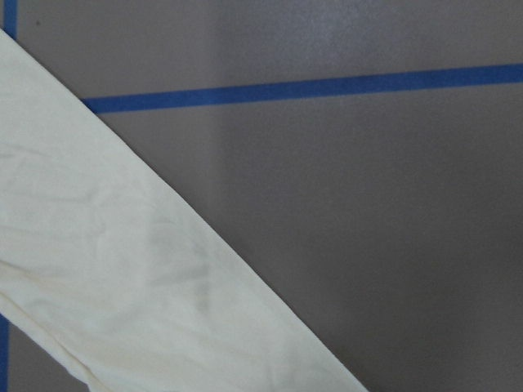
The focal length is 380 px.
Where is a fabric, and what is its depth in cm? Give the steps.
Pixel: (118, 279)
Opposite edges: (48, 351), (188, 205)
Size in the image = sqrt((188 - 48)^2 + (351 - 205)^2) = 202 px
Actual size: about 12.3 cm
Distance = focal length * actual size / size in the image = 380 * 12.3 / 202 = 23.1 cm
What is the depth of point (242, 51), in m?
0.218
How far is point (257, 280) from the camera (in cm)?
20.8
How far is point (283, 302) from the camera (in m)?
0.205
